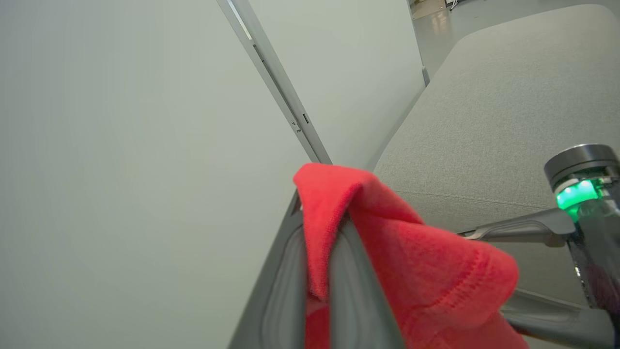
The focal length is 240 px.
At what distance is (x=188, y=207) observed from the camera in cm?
53.7

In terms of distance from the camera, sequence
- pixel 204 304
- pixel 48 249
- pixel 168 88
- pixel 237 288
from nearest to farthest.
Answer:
pixel 48 249
pixel 168 88
pixel 204 304
pixel 237 288

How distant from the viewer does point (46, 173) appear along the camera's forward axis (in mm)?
369

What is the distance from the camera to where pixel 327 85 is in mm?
831

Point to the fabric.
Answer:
[416, 262]

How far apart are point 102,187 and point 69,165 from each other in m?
0.064

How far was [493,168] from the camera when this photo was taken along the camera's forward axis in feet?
1.447

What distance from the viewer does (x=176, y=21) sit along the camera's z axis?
0.495 m

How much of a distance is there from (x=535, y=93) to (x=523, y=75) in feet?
0.351

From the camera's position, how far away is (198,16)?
1.734 ft

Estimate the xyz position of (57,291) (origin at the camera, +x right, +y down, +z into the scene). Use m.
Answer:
(-0.443, 0.219, 0.384)

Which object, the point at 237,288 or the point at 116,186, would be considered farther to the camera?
the point at 237,288

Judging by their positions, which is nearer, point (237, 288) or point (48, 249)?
point (48, 249)

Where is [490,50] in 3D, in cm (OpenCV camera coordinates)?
(63.5, -41.1, 80.3)

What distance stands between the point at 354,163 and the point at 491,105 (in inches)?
19.31

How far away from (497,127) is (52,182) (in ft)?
2.820

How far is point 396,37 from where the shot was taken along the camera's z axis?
1.143 meters

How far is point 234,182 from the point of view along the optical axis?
612 mm
